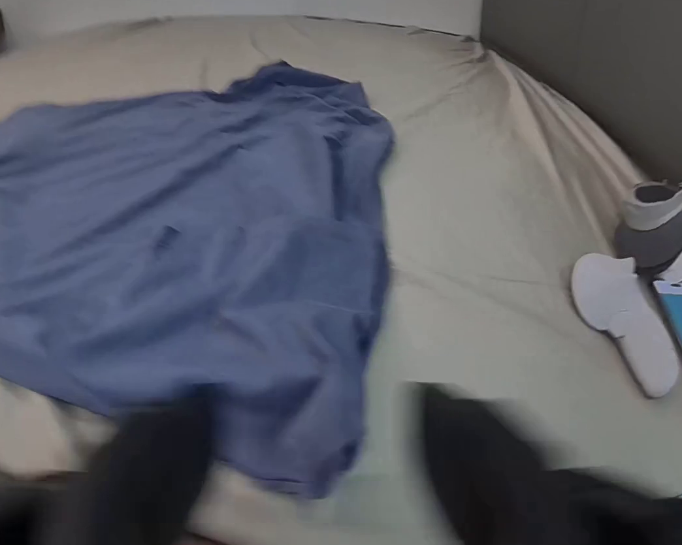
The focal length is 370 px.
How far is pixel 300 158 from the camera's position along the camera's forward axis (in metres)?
0.369

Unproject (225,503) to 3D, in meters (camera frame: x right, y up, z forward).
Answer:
(-0.055, -0.118, 0.159)

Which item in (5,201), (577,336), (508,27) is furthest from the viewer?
(508,27)

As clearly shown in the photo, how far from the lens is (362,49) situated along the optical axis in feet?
2.540

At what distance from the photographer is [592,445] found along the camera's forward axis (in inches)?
7.40

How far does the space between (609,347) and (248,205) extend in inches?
12.70

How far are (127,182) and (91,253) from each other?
108 millimetres

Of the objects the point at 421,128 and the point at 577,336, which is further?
the point at 421,128

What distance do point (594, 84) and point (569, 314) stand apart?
0.552m

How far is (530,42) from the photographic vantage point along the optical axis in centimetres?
75.4

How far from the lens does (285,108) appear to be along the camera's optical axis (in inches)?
18.22

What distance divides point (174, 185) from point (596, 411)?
0.396 metres

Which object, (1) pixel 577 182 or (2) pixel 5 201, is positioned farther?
(1) pixel 577 182

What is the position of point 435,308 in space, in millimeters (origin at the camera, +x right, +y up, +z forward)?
(66, -26, 256)

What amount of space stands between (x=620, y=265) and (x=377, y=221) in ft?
0.715

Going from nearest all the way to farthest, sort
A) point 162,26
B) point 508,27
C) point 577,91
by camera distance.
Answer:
point 577,91 < point 508,27 < point 162,26

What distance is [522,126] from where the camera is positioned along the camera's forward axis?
0.511 m

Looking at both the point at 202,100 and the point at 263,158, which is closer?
the point at 263,158

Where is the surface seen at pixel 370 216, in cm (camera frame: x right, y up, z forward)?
(2.6, 4.8, 31.9)

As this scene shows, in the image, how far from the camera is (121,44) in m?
0.820

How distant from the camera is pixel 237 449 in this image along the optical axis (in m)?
0.175

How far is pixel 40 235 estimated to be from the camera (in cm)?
25.8

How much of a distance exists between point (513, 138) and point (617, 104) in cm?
24.2
